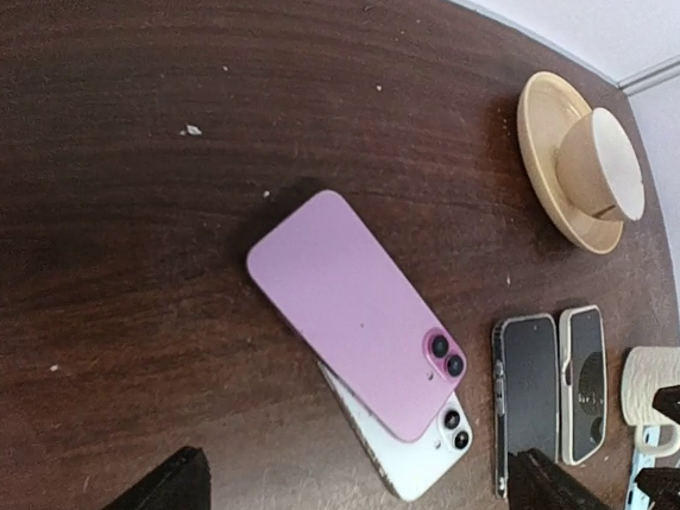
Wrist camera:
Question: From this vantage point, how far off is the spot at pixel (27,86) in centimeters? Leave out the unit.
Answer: 16

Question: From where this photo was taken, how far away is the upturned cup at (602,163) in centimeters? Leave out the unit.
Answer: 29

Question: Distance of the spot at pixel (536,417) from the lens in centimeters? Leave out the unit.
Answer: 28

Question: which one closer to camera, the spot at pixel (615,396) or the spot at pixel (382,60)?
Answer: spot at pixel (382,60)

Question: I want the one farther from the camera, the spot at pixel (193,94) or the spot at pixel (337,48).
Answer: spot at pixel (337,48)

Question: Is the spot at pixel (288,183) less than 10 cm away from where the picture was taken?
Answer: no

